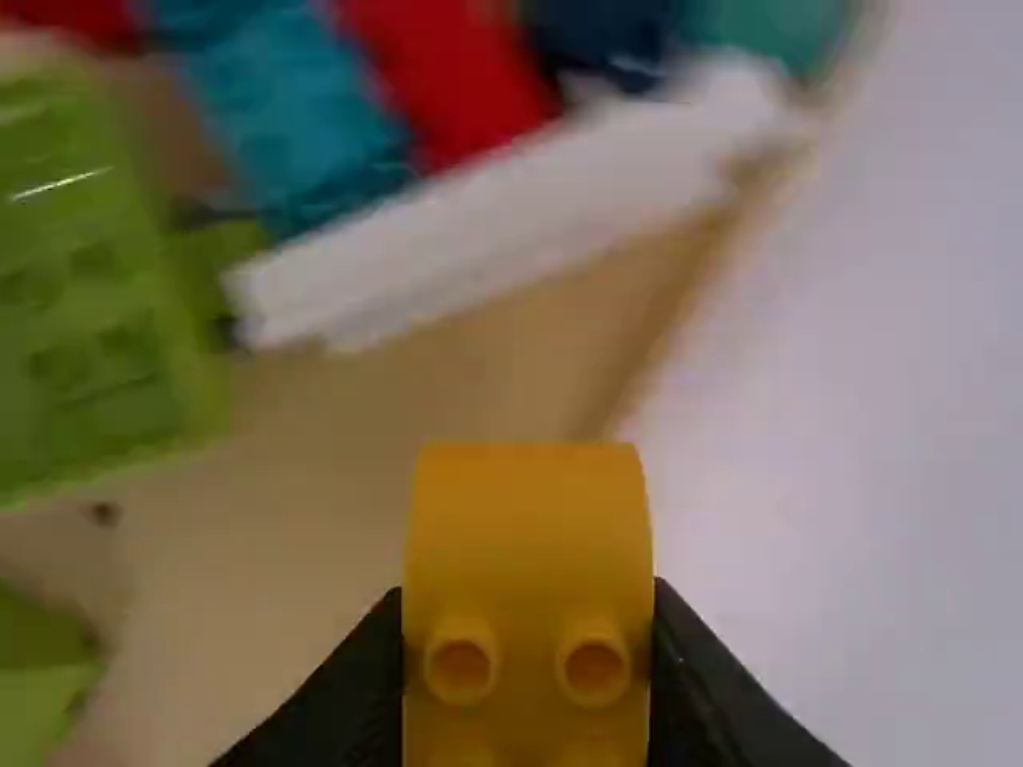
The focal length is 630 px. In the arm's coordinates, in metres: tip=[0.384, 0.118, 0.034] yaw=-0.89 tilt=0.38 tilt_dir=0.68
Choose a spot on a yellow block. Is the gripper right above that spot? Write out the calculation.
Yellow block: pixel (528, 536)
Spot straight below the gripper: (528, 615)
Gap right in the picture ≈ 0.000 m
Gap up in the picture ≈ 0.016 m
Picture right, in the arm's axes = (cos(yaw), sin(yaw)) = (cos(-0.89), sin(-0.89)) = (0.629, -0.777)
Picture up, in the arm's axes = (-sin(yaw), cos(yaw)) = (0.777, 0.629)
Move = gap right · picture right + gap up · picture up = 0.000 · (0.629, -0.777) + 0.016 · (0.777, 0.629) = (0.012, 0.010) m
New position = tip + move = (0.384, 0.118) + (0.012, 0.010) = (0.396, 0.128) m
Distance to move = √(0.012² + 0.010²) = 0.016 m
Lined up (within 0.02 m)? 0.016 < 0.02, so yes
